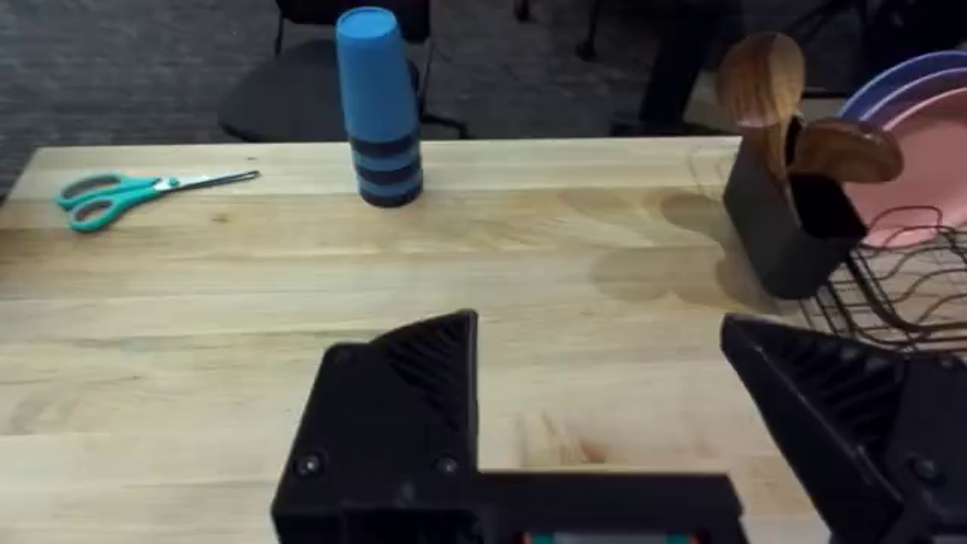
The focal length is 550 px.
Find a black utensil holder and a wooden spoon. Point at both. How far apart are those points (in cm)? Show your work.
Black utensil holder: at (801, 242), depth: about 45.2 cm
Wooden spoon: at (760, 82), depth: about 45.7 cm
Gap across the image: about 13.7 cm
Depth gap = 45.7 - 45.2 = 0.5 cm
Distance = sqrt(gap across the image^2 + depth gap^2) = sqrt(13.7^2 + 0.5^2) = 13.7 cm
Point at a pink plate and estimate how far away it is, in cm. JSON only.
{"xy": [917, 203], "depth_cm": 58.3}
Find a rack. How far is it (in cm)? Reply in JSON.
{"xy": [887, 302], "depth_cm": 55.7}
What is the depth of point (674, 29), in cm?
151.9
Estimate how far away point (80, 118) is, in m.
2.088
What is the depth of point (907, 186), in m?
0.574
